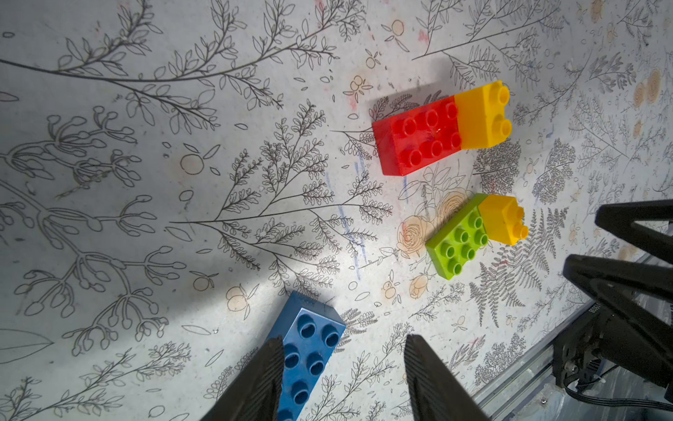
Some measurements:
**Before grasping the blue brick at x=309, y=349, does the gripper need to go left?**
yes

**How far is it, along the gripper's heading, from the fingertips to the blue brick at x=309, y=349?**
20 mm

